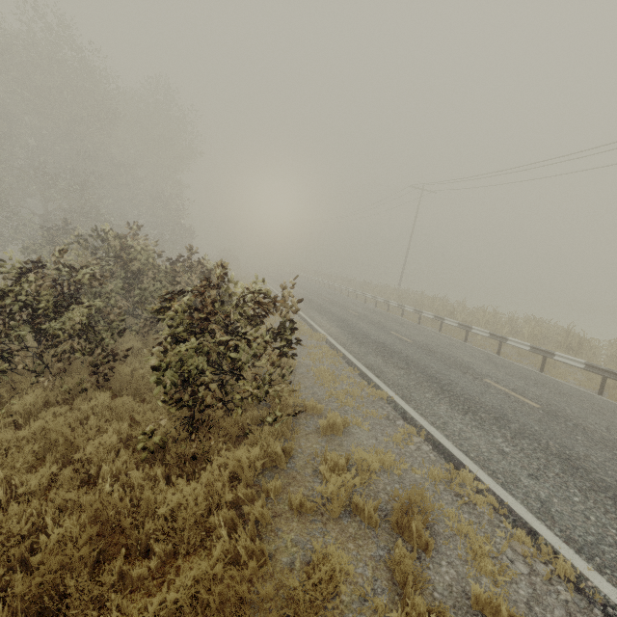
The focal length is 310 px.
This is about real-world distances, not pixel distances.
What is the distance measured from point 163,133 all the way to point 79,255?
28.9 metres

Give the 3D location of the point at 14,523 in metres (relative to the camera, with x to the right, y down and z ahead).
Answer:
(-3.14, 2.30, 3.30)

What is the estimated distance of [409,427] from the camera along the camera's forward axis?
652 centimetres

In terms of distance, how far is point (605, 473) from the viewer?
5.30 metres

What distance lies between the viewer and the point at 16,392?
18.3 ft

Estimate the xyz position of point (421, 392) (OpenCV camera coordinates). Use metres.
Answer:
(2.95, 2.20, 8.05)

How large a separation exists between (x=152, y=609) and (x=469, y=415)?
6.63 metres

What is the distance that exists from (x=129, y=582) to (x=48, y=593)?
2.26 ft

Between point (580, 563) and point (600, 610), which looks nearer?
point (600, 610)

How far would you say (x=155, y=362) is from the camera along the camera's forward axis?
427 cm

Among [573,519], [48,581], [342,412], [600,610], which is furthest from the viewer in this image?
[342,412]

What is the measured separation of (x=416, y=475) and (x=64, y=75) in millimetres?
30777

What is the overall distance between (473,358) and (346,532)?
10.2 m

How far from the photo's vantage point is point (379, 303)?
27672 mm

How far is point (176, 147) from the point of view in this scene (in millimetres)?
32438

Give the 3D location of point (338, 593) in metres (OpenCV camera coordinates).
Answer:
(0.28, 2.63, 2.85)

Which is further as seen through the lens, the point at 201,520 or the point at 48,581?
the point at 201,520

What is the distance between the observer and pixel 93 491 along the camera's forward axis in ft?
13.6

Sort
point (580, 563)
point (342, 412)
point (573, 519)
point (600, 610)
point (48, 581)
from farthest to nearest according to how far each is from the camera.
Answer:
1. point (342, 412)
2. point (573, 519)
3. point (580, 563)
4. point (600, 610)
5. point (48, 581)

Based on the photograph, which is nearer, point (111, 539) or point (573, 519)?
point (111, 539)

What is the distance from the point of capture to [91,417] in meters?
5.36
